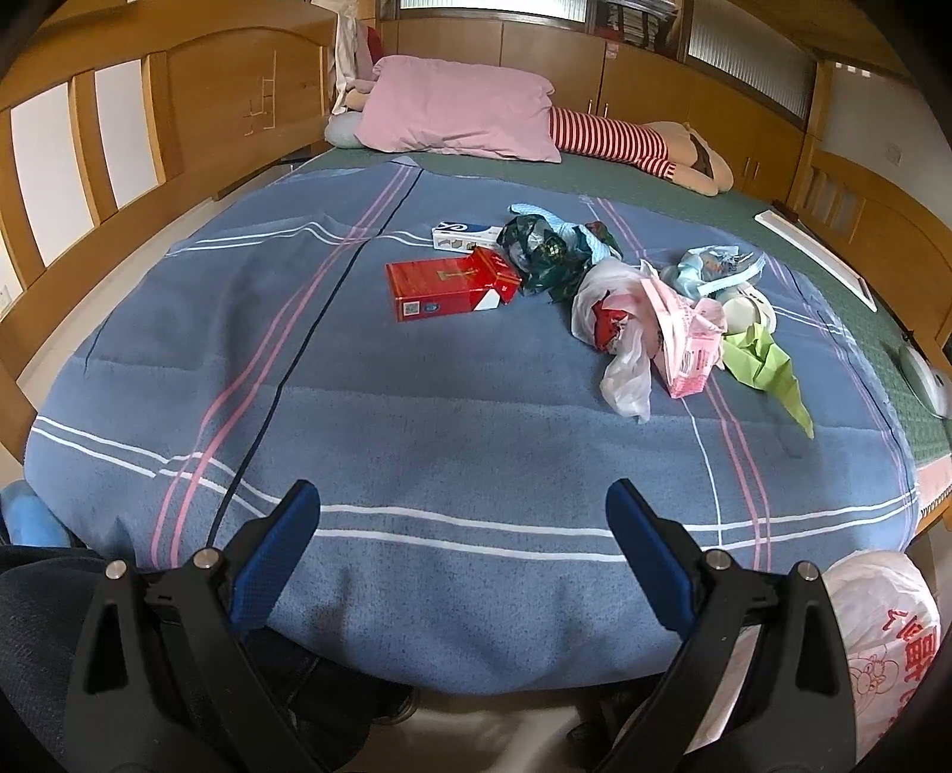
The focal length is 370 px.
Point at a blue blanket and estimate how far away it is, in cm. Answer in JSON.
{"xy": [417, 417], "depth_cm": 21.5}
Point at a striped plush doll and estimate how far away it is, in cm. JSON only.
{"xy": [625, 140], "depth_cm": 81.8}
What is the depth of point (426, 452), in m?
0.198
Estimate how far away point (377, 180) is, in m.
0.516
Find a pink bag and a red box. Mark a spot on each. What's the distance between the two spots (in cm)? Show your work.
Pink bag: at (685, 339), depth: about 20.1 cm
Red box: at (447, 286), depth: about 28.0 cm
Difference in the image plane: about 16.1 cm
Depth difference = 28.0 - 20.1 = 7.9 cm
Distance = sqrt(difference in the image plane^2 + depth difference^2) = sqrt(16.1^2 + 7.9^2) = 17.9 cm
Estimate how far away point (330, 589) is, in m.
0.144
